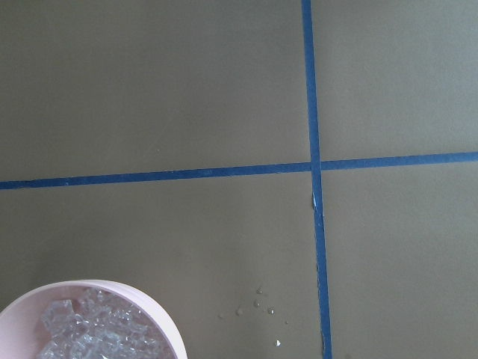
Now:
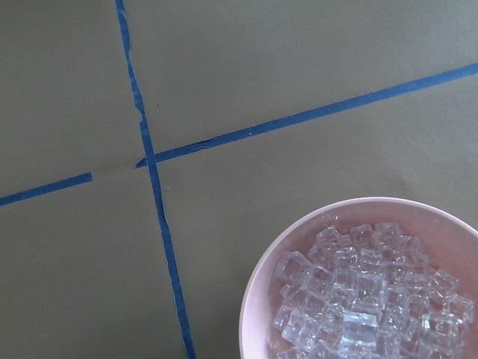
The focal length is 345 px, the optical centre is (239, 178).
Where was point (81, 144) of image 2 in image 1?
out of view
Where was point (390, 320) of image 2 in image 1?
out of view
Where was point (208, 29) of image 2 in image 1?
[50, 78]
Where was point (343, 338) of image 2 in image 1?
out of view
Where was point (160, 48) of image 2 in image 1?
[6, 86]
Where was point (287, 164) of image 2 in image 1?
[92, 218]
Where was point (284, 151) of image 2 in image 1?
[92, 205]
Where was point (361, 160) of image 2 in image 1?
[152, 227]
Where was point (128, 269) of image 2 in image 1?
out of view
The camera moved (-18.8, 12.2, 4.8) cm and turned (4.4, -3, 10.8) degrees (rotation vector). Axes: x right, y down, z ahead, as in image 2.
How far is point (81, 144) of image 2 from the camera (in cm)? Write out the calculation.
Match in image 1: out of view, so can't triangulate
Estimated depth ≈ 40.0 cm
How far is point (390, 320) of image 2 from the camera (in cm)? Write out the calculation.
Match in image 1: out of view, so can't triangulate
Estimated depth ≈ 29.0 cm
